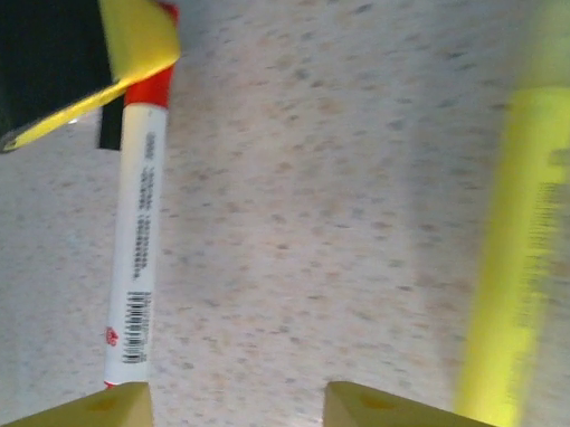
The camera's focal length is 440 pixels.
Prompt: If you reflected this image in a mirror held along its side edge, would the reflection show the yellow pen seen at column 514, row 226 to the right or left of the white pen seen at column 138, row 248?
Response: left

Prompt: Should the operator aim the camera further left or right to push the white pen seen at column 138, row 248 out of the frame sooner?
Response: right

Prompt: Where should a robot be, left or right of the yellow pen seen at column 514, row 226, to push it away from the side edge of the picture it's nearest?
Response: right

